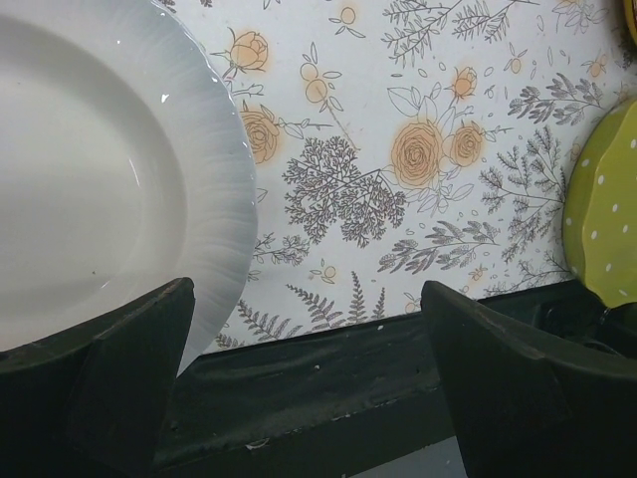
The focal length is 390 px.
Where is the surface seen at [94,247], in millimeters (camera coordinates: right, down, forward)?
(-92, 2, 165)

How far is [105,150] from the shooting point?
158 millimetres

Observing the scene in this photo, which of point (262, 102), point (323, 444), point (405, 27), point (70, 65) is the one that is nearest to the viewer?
point (70, 65)

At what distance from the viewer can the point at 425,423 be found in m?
0.308

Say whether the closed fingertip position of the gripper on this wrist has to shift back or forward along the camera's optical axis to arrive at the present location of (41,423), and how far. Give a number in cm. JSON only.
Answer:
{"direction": "back", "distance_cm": 8.3}

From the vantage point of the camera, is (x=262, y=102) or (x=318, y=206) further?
(x=318, y=206)

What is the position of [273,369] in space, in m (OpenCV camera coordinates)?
(-0.023, 0.077, 0.236)

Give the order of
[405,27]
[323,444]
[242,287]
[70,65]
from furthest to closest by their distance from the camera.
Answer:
[323,444], [405,27], [242,287], [70,65]

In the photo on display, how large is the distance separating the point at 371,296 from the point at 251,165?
0.431 ft

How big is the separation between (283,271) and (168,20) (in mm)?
132

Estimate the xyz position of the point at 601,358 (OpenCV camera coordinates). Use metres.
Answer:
(0.058, 0.023, 0.077)

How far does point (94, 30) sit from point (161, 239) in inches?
3.17

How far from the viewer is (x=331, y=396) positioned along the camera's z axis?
0.857ft

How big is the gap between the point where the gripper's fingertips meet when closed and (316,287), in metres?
0.084

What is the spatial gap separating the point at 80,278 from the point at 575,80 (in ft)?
1.146

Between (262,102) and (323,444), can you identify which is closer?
(262,102)

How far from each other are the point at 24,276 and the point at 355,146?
0.170 metres

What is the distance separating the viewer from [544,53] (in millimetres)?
268

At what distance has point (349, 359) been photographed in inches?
10.28

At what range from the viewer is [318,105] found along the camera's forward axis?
20.6 cm

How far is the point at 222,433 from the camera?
0.230 meters

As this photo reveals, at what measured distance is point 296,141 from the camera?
8.09 inches

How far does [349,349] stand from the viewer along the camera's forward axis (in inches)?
10.20

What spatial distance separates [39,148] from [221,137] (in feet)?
0.230

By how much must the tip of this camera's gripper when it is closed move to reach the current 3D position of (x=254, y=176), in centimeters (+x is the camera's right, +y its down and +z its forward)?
(-2.2, -4.5, 1.2)

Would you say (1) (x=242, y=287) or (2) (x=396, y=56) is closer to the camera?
(1) (x=242, y=287)

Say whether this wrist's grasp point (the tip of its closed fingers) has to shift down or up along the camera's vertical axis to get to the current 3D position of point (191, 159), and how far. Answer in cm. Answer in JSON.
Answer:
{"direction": "up", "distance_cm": 5.1}
